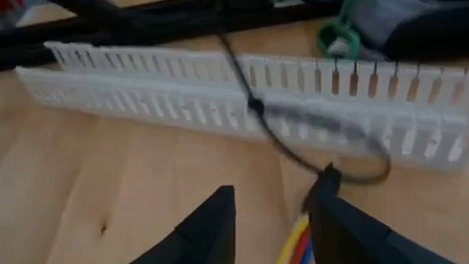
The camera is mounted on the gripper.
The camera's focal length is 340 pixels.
Q1. Where does the slotted white channel at <155, 85> sit relative to the end effector, in its frame, along all three axes?
A1. 7.8 cm left, 0.1 cm up, 18.6 cm forward

